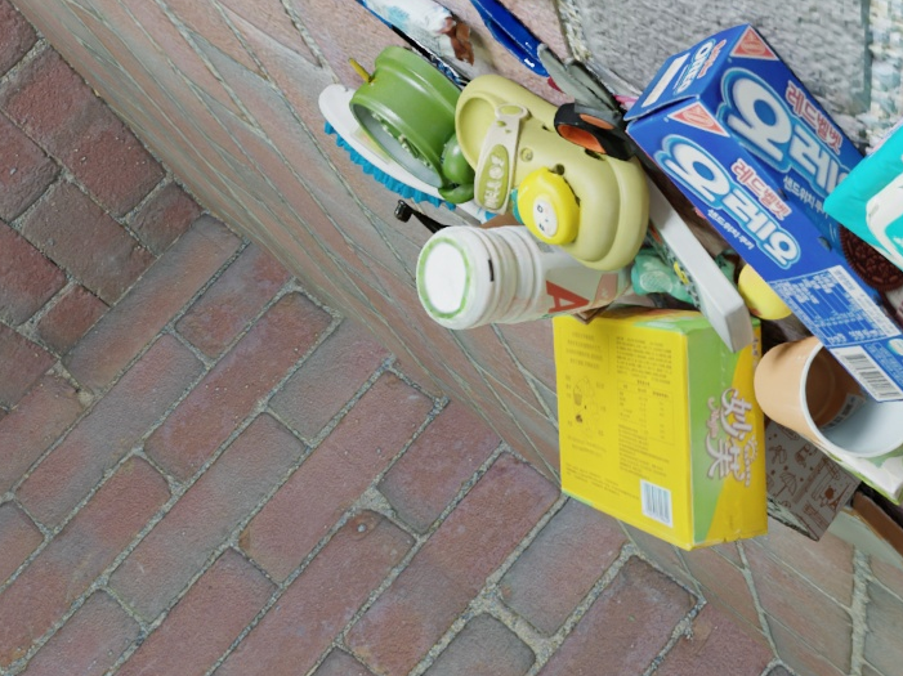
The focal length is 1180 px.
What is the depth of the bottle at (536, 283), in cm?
83.2
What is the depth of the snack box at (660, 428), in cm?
90.2
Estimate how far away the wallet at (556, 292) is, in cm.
92.5
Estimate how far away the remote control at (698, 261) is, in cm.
75.3
